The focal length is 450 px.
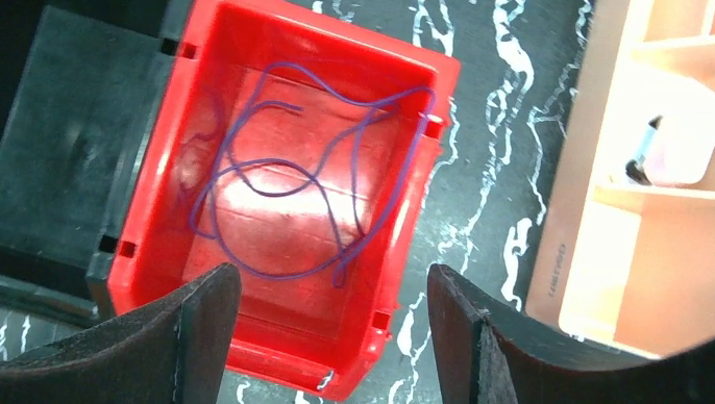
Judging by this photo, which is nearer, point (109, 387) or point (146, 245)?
point (109, 387)

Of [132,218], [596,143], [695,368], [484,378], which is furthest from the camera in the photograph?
[596,143]

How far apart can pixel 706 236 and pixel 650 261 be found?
41 millimetres

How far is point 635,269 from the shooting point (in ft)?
0.926

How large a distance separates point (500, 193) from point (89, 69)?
0.260m

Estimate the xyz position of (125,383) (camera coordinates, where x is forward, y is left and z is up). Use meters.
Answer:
(0.072, 0.038, -0.030)

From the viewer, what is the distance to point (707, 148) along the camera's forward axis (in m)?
0.228

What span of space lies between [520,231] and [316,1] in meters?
0.192

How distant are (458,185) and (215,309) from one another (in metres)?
0.198

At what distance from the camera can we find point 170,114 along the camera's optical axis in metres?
0.193

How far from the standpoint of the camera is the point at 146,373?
0.258 ft

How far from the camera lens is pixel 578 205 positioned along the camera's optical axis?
25.4 centimetres

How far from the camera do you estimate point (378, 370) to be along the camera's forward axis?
0.898 ft

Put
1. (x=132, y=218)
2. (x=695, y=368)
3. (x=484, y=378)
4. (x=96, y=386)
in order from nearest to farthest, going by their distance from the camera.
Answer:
(x=695, y=368)
(x=96, y=386)
(x=484, y=378)
(x=132, y=218)

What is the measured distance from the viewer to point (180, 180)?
215mm

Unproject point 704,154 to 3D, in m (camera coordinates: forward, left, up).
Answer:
(0.228, -0.174, 0.024)

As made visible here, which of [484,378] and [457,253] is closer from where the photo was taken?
[484,378]

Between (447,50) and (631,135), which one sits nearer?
(631,135)

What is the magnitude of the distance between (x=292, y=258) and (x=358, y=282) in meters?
0.045

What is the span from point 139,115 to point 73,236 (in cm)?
11.5

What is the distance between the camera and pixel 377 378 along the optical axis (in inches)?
10.76

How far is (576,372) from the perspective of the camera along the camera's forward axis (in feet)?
0.167

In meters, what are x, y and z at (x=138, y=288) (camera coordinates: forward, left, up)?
(0.197, 0.097, -0.039)
